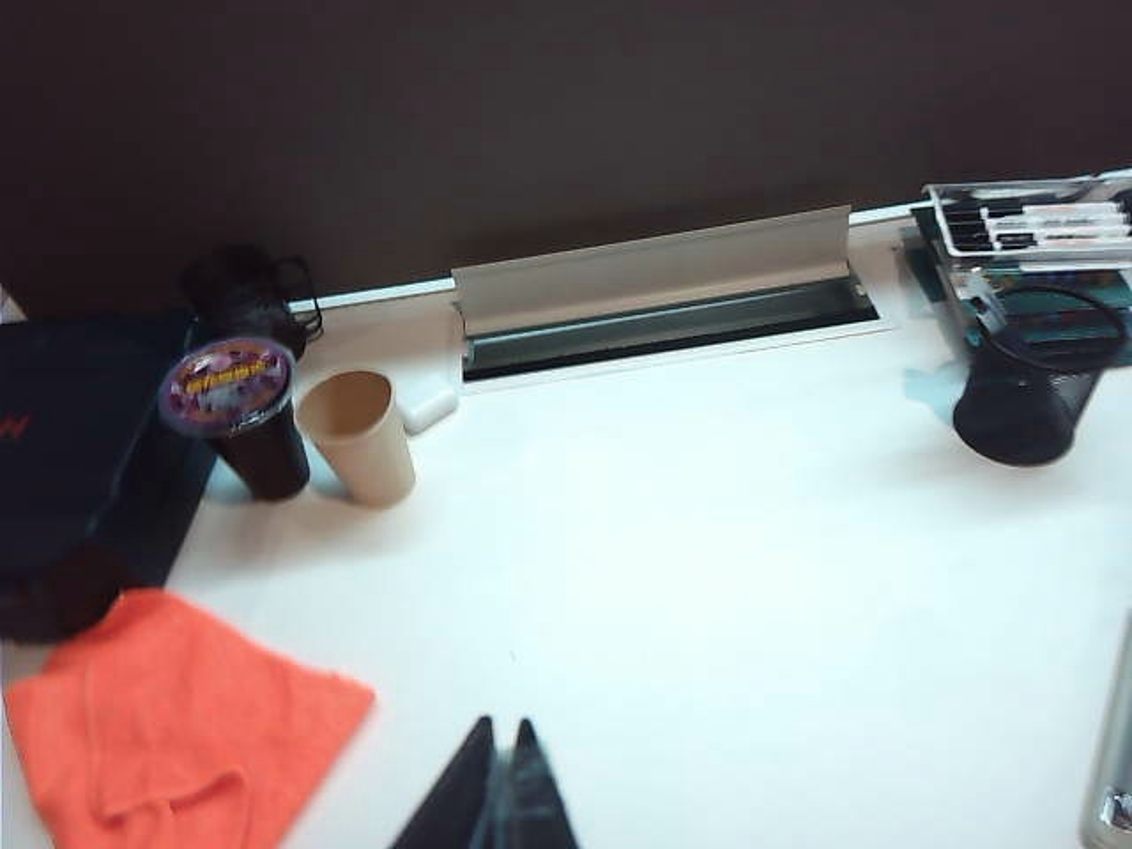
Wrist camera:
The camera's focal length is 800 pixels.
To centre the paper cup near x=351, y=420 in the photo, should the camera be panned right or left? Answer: left
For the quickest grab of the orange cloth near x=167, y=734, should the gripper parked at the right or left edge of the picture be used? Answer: left
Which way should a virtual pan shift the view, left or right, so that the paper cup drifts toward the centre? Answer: left
